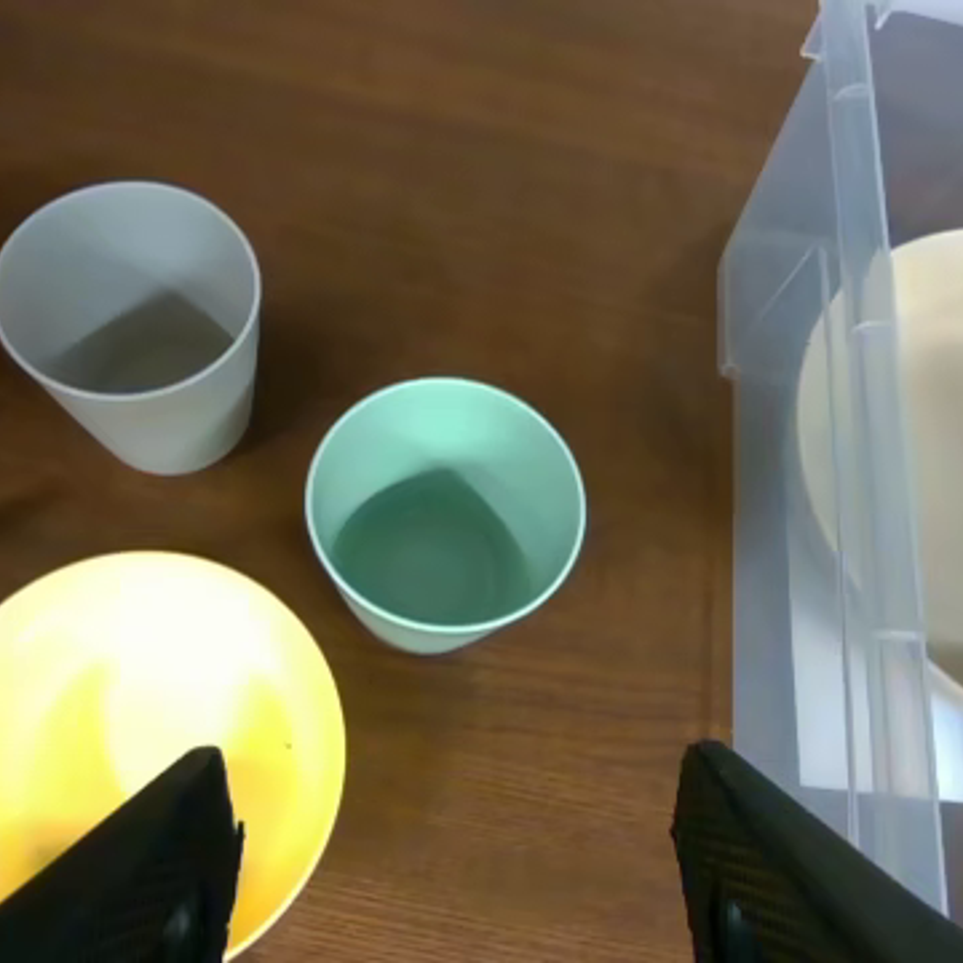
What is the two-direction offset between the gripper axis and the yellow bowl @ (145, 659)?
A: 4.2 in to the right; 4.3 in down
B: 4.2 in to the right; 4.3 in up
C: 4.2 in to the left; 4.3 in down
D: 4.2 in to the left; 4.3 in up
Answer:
C
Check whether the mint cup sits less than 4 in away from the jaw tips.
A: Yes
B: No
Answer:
B
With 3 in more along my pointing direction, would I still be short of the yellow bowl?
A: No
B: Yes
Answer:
B
